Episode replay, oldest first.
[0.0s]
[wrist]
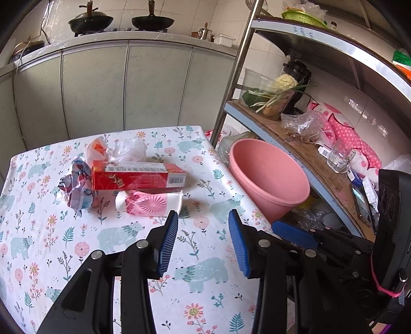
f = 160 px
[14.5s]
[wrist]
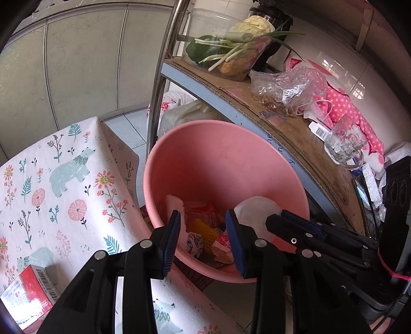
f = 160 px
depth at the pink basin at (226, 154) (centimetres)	28.5
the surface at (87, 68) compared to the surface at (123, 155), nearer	surface at (123, 155)
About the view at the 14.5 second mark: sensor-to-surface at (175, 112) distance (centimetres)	43.6
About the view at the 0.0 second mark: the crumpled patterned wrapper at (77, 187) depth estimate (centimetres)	14.3
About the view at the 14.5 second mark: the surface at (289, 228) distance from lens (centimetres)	12.1
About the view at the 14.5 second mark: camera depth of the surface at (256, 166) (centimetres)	27.8
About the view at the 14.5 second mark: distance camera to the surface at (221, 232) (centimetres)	32.6
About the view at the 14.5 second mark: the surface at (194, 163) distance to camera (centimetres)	27.6
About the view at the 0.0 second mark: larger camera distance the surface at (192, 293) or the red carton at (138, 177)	red carton at (138, 177)
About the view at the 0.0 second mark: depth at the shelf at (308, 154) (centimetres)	40.2
